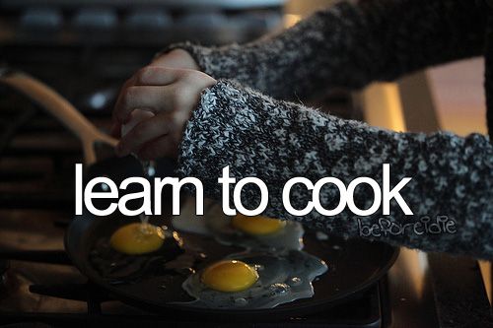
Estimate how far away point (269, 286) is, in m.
0.645
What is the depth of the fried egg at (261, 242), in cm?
73.3
